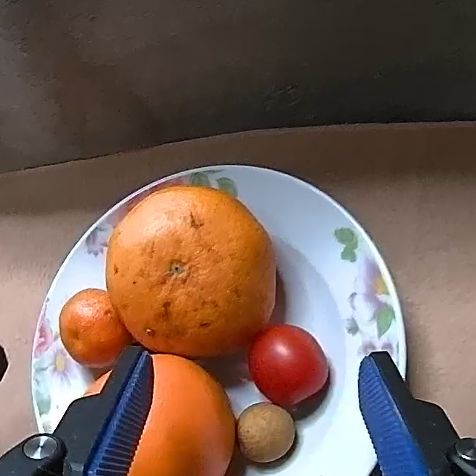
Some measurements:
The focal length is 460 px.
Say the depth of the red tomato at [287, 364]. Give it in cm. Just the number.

17.2

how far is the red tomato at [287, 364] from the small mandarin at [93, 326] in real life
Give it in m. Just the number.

0.087

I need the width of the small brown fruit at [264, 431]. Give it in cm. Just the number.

2.4

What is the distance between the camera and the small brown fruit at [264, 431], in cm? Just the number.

16.8

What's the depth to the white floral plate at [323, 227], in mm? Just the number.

193

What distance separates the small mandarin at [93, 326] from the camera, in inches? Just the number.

7.6

